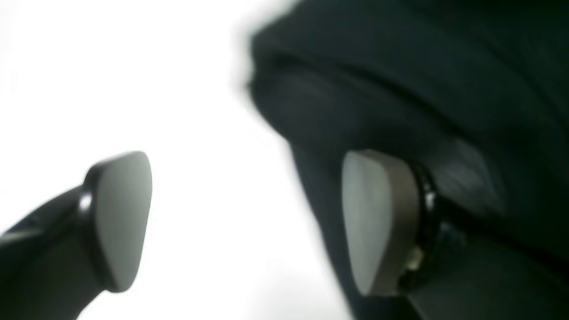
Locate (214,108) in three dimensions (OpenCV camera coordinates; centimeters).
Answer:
(-4.0, -2.9, 18.9)

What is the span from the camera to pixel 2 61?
31.6cm

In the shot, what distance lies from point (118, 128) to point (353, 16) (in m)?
0.187

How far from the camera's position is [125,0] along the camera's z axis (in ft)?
0.676

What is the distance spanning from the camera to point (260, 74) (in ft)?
0.547

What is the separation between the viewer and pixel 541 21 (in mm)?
115

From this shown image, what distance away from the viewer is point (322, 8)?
0.145m

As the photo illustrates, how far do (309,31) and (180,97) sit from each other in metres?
0.093

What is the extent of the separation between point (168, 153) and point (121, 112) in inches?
2.12

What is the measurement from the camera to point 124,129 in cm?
24.0

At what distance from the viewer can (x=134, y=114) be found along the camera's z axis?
22.9 centimetres

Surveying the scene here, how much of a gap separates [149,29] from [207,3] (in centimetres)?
5.1

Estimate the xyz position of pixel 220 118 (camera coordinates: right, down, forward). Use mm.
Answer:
(-36, -24, 188)

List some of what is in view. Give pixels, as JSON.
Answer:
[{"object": "T-shirt", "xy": [467, 75]}]

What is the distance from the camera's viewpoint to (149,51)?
0.206 m
